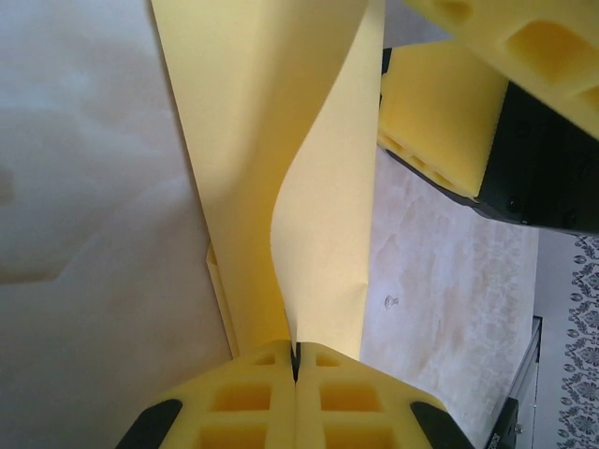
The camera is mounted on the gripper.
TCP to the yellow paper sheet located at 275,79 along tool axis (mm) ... 24
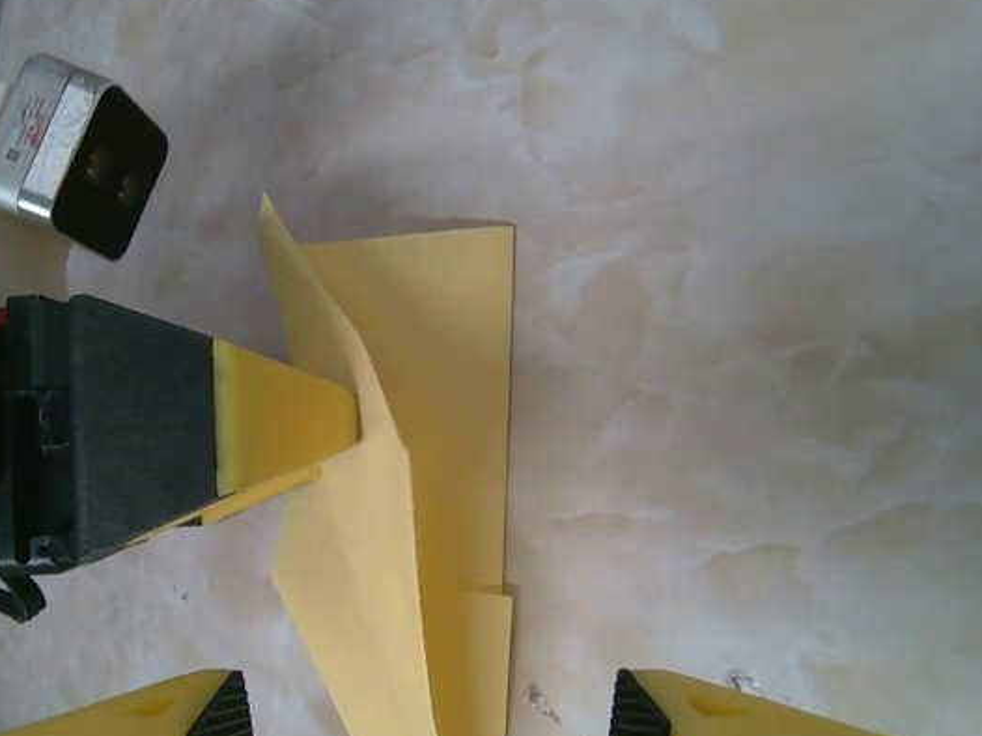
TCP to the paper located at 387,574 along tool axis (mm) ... 97
